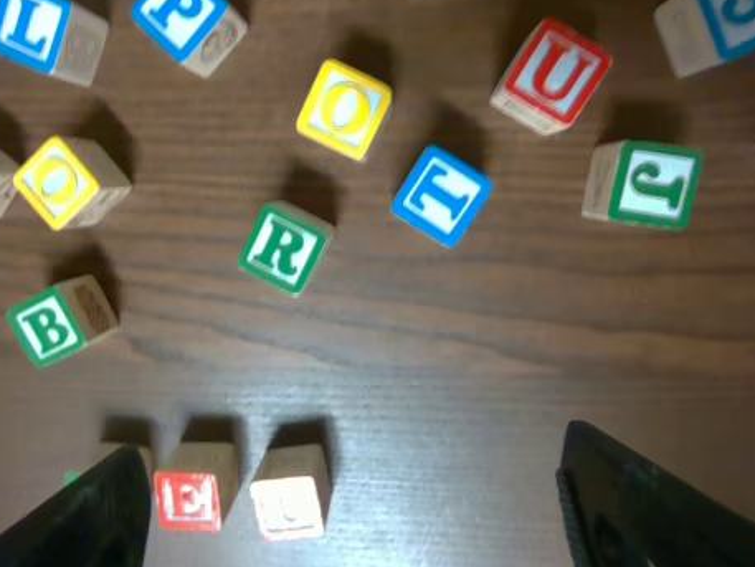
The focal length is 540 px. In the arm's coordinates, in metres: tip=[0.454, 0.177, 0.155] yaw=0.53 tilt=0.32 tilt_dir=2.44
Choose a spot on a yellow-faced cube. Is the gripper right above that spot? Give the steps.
Yellow-faced cube: at (70, 179)
Where the gripper would land: (376, 314)
Offset right in the picture ≈ -0.129 m
Offset up in the picture ≈ 0.061 m
Picture right, in the arm's axes = (cos(yaw), sin(yaw)) = (cos(0.53), sin(0.53)) = (0.863, 0.506)
Picture up, in the arm's axes = (-sin(yaw), cos(yaw)) = (-0.506, 0.863)
Move = offset right · picture right + offset up · picture up = -0.129 · (0.863, 0.506) + 0.061 · (-0.506, 0.863) = (-0.142, -0.013) m
Target = tip + move = (0.454, 0.177) + (-0.142, -0.013) = (0.312, 0.164) m
Length of the move = √((-0.142)² + (-0.013)²) = 0.143 m
Lined up (within 0.02 m)? 0.143 ≥ 0.02, so no
